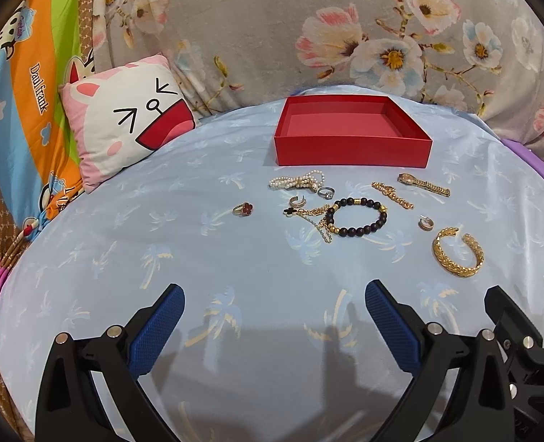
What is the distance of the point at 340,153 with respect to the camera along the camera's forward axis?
0.299 metres

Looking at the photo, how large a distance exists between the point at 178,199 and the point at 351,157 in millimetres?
256

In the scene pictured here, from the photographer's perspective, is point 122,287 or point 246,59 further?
point 246,59

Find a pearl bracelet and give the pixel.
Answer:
(297, 181)

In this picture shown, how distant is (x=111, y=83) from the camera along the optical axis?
0.374 m

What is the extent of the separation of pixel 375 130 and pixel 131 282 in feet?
1.559

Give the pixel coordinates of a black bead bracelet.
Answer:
(357, 217)

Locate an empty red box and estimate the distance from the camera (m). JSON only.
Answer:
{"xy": [352, 136], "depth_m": 0.276}

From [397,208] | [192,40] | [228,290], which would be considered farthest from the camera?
[192,40]

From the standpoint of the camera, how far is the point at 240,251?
0.203 meters

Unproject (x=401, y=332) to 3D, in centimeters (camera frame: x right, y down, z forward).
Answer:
(5.1, 4.4, 6.9)

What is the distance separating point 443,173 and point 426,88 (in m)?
0.394

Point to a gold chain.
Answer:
(392,195)

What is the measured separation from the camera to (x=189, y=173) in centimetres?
35.9

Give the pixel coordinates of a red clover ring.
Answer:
(243,210)

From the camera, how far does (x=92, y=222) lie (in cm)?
28.5

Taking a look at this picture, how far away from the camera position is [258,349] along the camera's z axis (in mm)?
131

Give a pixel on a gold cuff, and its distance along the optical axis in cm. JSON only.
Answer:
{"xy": [457, 257], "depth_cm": 15.5}

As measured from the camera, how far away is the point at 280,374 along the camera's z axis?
0.379 ft

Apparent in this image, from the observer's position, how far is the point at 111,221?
0.276 metres

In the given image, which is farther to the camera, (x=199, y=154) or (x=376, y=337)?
(x=199, y=154)

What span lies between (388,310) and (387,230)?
0.136 m

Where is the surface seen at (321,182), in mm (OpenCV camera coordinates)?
(62, -48, 268)
